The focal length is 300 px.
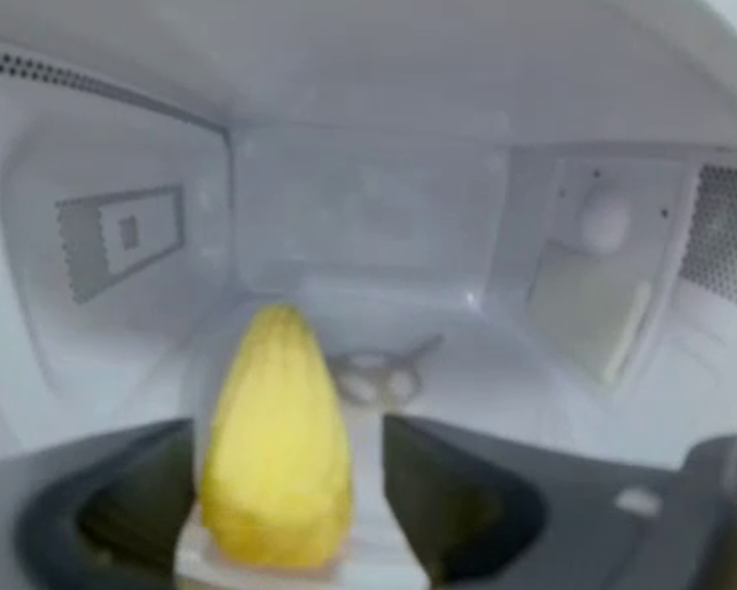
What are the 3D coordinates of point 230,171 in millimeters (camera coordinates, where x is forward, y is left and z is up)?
(250, 128, 121)

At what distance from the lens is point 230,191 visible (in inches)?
10.05

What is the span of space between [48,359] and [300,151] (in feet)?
0.84

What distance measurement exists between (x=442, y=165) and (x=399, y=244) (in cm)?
9.0

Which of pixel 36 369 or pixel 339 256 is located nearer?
pixel 36 369

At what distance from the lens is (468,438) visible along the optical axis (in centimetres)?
7.8

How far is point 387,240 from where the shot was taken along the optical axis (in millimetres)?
309

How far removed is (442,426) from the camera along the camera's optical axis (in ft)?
0.29

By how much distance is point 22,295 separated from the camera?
0.185ft

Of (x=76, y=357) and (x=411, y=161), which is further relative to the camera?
(x=411, y=161)

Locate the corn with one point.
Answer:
(274, 442)

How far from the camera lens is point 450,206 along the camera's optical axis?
0.990ft

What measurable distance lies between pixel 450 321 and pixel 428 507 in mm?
232

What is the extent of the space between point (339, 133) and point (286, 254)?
13.2cm

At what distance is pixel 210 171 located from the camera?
222 millimetres

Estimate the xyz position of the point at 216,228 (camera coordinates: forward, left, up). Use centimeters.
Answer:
(24.6, 13.8, 6.2)

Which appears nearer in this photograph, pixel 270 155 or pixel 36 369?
pixel 36 369

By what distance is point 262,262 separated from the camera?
29.4 cm
